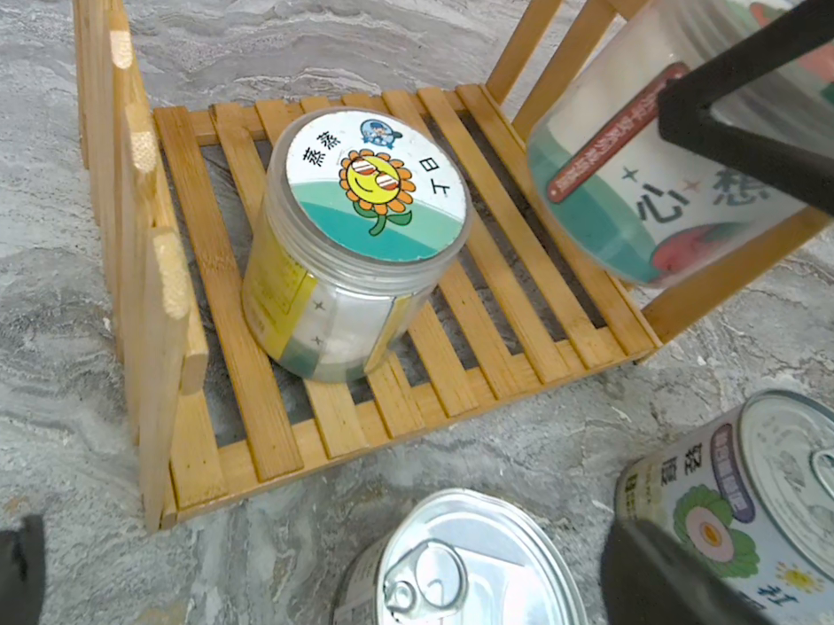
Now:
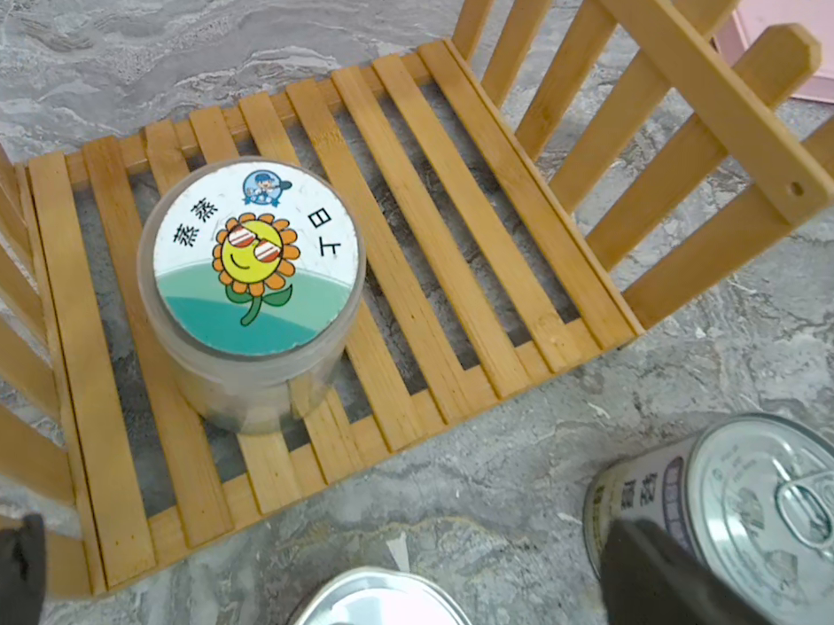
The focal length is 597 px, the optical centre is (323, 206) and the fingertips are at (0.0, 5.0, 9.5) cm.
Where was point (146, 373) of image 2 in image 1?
[218, 319]
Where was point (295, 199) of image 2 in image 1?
[407, 147]
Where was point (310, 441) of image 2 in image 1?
[374, 398]
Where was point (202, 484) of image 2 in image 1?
[273, 422]
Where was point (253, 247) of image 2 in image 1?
[374, 176]
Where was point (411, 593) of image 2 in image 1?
[499, 519]
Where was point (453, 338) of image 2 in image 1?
[500, 326]
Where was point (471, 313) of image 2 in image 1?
[514, 307]
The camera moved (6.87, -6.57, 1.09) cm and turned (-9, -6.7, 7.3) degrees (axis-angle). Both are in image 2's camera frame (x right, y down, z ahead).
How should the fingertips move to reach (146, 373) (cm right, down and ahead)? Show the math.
Same point in image 1: (218, 319)
Lens distortion: small
With the camera's turn undone = (218, 319) rotated by (9, 6.7, -7.3) degrees = (299, 231)
Parallax in x = 299 − 146 = 153 px
Pixels from centre = 299 − 323 = -24 px
Depth = (focal length × move right − pixels from centre × move ahead) / parallax = (597 × 6.87 − (-24) × 1.09) / 153 = (4101.39 − (-26.16)) / 153 = 4127.55 / 153 = 27.0 cm
Right of the camera ≈ -8.0 cm
Down from the camera ≈ 7.1 cm
From the fingertips = (right, down, depth) − fingertips = (-8.0, 7.1, 27.0) − (0.0, 5.0, 9.5) = (-8.0, 2.1, 17.5) cm
Between the fingers? no
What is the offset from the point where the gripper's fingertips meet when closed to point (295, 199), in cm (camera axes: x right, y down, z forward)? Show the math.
Same point in image 1: (407, 147)
Lens distortion: small
With the camera's turn undone = (407, 147) rotated by (9, 6.7, -7.3) degrees = (468, 32)
Parallax in x = 468 − 295 = 173 px
Pixels from centre = 468 − 323 = 145 px
Depth = (focal length × move right − pixels from centre × move ahead) / parallax = (597 × 6.87 − 145 × 1.09) / 173 = (4101.39 − 158.05) / 173 = 3943.34 / 173 = 22.8 cm
Right of the camera = (x − centre x) × depth / focal length = (295 − 323) × 22.8 / 597 = -1.1 cm
Down from the camera = (y − centre y) × depth / focal length = (199 − 206) × 22.8 / 597 = -0.3 cm
From the fingertips = (right, down, depth) − fingertips = (-1.1, -0.3, 22.8) − (0.0, 5.0, 9.5) = (-1.1, -5.3, 13.3) cm
Between the fingers? no
